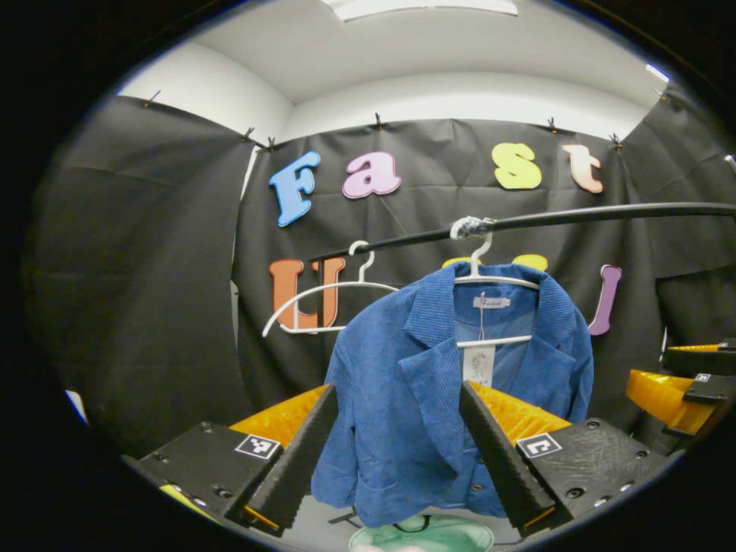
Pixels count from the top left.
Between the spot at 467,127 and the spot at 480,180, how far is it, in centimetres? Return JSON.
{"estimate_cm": 30.4}
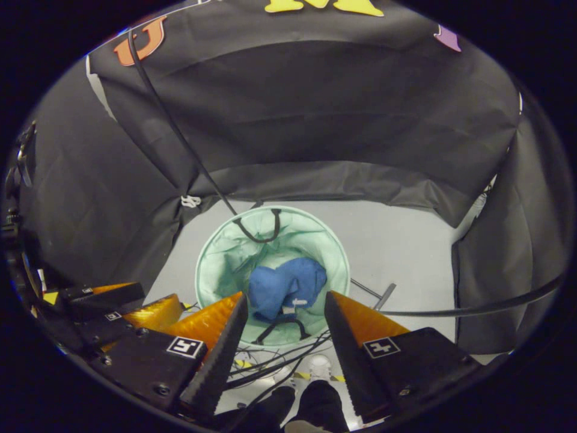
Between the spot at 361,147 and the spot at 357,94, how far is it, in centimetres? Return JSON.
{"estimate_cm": 29.0}
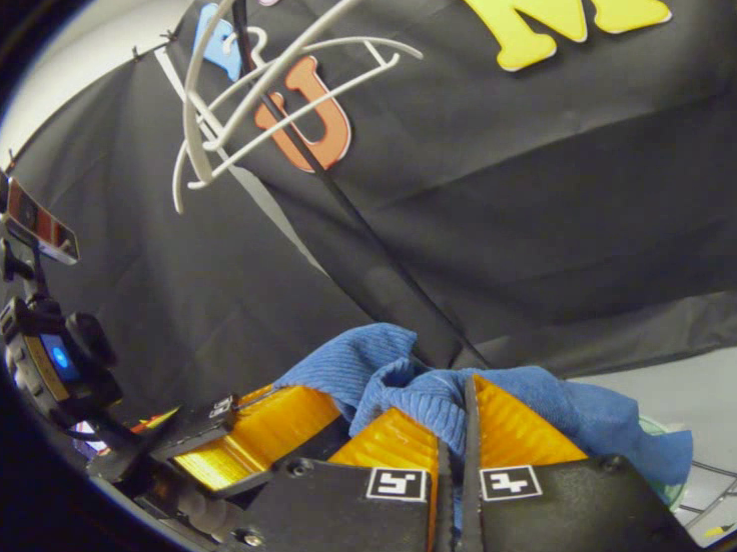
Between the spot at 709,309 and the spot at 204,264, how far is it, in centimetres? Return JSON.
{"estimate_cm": 158.4}
